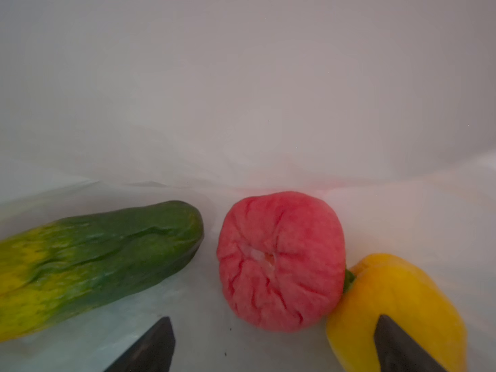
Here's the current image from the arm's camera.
To reach the orange-green fruit @ column 61, row 269, the hand has to go left.
Measured from the fingertips in the gripper frame, the red fruit @ column 281, row 250 lies 0.00 meters to the right, 0.02 meters up and 0.02 meters forward.
